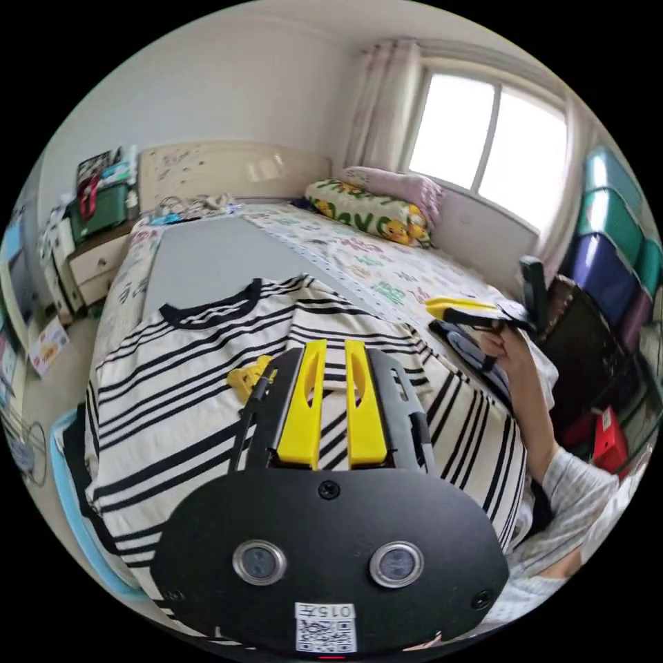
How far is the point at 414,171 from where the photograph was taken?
5.807 feet

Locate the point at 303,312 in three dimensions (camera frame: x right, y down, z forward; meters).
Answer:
(-0.073, -0.063, 0.464)

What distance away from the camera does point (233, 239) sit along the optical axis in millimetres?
833

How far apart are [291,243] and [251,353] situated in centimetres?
75.0

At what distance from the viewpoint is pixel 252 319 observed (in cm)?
42.4

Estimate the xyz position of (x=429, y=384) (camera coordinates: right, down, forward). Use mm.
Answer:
(200, 96, 368)

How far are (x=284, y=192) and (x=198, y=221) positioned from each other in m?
1.592

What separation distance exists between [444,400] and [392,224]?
1.490 metres

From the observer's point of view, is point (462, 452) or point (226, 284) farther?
point (226, 284)

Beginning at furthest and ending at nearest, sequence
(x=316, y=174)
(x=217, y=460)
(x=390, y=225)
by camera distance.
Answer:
(x=316, y=174), (x=390, y=225), (x=217, y=460)

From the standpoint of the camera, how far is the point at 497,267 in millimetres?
1499

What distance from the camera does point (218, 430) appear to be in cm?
24.2

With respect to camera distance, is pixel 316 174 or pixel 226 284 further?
pixel 316 174

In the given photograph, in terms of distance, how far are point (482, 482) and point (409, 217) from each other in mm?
1762

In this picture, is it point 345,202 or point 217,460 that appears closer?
point 217,460

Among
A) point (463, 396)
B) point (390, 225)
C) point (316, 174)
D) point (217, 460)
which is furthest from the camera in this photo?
point (316, 174)

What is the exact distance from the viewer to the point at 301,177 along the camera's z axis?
7.124 feet

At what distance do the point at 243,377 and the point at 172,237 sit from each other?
1142mm

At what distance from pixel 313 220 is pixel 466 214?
1615mm

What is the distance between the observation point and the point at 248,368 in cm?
31.6

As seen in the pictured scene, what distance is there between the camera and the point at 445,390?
1.257ft

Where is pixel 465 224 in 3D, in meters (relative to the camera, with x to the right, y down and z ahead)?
(1.404, -1.217, 1.574)

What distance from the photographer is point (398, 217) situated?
52.88 inches
